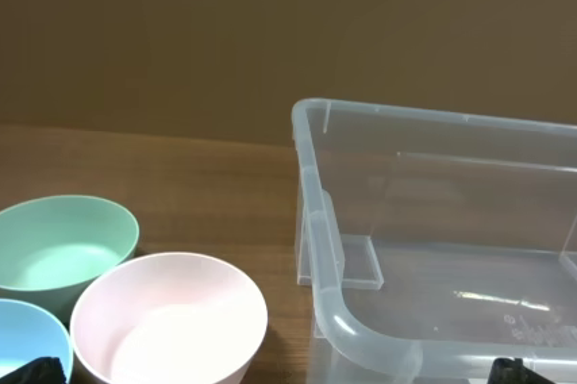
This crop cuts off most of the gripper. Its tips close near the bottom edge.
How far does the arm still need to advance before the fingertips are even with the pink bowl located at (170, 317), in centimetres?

18.9 cm more.

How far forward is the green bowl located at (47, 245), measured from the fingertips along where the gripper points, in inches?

Around 10.0 in to go.

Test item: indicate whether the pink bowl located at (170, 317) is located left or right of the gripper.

I'd say left.

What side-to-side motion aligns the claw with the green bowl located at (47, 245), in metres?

Roughly 0.196 m left.

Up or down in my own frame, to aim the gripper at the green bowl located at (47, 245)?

Shift down.

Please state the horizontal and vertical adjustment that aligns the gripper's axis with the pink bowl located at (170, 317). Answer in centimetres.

Shift 7.8 cm left and 13.1 cm down.

